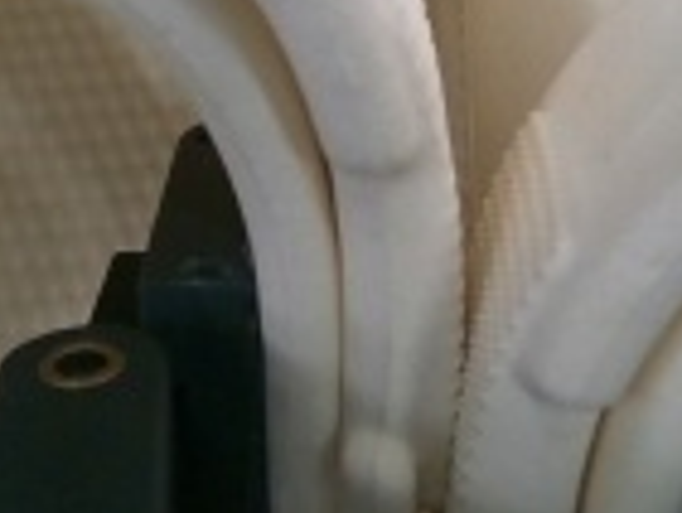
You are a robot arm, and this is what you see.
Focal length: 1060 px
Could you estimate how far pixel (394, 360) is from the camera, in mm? About 77 millimetres from the camera.
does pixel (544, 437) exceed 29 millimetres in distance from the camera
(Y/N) Y
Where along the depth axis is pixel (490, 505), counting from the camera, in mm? The camera is 75 millimetres from pixel (490, 505).
